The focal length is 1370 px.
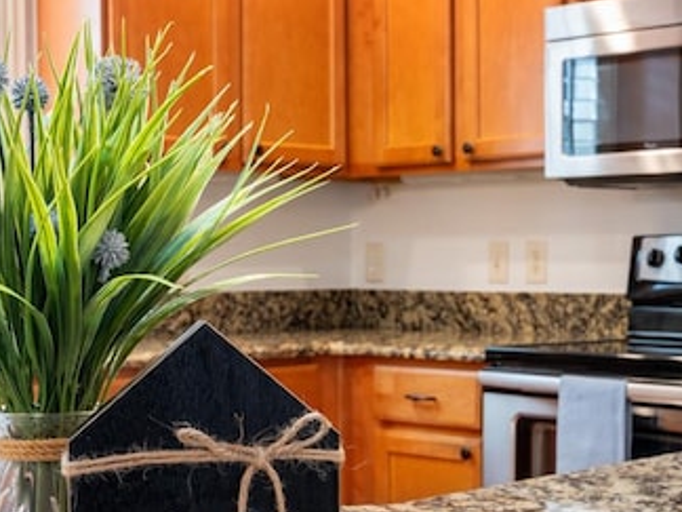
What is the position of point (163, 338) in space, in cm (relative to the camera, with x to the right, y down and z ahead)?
(-51, 24, 395)

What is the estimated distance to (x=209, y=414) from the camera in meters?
0.76

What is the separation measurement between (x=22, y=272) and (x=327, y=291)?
12.3ft

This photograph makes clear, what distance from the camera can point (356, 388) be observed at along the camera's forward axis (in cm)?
381

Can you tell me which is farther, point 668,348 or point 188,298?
point 668,348

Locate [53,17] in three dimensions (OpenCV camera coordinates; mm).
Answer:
(-805, -667, 3944)

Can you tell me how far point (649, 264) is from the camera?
3663 millimetres

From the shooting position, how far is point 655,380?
3025 mm

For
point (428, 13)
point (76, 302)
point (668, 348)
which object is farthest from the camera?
point (428, 13)

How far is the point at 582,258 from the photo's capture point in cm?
400

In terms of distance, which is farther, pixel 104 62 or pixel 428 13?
pixel 428 13

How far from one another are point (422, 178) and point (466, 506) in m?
3.19

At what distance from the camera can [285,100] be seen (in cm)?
411

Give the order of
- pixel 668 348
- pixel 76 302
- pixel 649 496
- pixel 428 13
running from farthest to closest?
1. pixel 428 13
2. pixel 668 348
3. pixel 649 496
4. pixel 76 302

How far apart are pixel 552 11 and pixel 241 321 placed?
4.67 ft

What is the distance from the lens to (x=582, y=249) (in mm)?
3993

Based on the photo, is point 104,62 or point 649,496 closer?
point 104,62

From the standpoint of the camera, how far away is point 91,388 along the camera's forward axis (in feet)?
2.81

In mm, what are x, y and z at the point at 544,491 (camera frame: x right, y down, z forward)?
(201, 233, 1336)

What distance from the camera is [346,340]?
3910 mm

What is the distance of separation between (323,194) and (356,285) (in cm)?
33

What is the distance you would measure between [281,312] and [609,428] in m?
1.62

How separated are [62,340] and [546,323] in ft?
10.9
